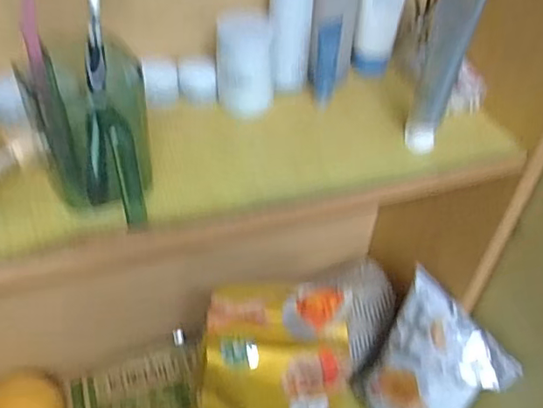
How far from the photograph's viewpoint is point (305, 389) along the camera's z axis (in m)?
0.622

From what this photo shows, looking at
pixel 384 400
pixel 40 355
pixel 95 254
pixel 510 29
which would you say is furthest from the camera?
pixel 40 355

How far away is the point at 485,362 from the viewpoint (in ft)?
1.978

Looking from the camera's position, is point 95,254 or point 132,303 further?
point 132,303

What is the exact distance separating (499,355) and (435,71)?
0.321 meters

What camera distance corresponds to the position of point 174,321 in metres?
0.850

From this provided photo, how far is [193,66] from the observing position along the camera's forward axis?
1.788ft

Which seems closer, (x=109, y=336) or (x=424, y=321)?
(x=424, y=321)

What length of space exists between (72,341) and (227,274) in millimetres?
255

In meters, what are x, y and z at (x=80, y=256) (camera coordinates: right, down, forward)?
(-0.138, 0.040, 0.408)

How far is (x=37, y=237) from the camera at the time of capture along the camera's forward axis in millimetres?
400

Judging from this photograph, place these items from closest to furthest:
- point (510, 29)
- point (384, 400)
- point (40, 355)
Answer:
point (510, 29) < point (384, 400) < point (40, 355)

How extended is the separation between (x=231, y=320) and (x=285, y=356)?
0.075 metres

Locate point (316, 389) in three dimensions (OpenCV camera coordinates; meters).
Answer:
(0.053, 0.216, 0.625)

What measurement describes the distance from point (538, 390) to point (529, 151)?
0.285 metres

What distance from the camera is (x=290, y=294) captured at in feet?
2.032

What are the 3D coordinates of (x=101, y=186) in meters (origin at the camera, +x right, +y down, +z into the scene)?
(-0.126, -0.011, 0.427)

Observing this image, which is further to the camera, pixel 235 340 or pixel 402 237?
pixel 402 237

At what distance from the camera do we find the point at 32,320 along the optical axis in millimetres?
829

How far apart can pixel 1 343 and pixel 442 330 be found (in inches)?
24.72

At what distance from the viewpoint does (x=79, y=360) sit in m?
0.832

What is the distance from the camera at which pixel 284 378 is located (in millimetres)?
616

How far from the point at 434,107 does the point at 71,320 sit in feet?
2.033
